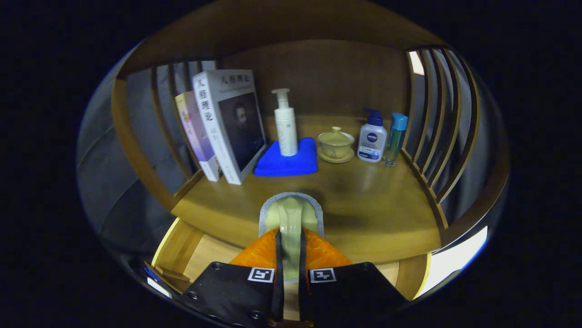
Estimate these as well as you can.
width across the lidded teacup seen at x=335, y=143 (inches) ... 2.8
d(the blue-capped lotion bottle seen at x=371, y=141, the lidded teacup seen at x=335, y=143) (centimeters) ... 8.4
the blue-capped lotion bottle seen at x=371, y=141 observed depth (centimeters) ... 28.5
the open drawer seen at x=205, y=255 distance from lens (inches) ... 9.9
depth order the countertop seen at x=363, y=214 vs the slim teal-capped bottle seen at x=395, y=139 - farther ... slim teal-capped bottle
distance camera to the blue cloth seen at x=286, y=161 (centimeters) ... 31.7
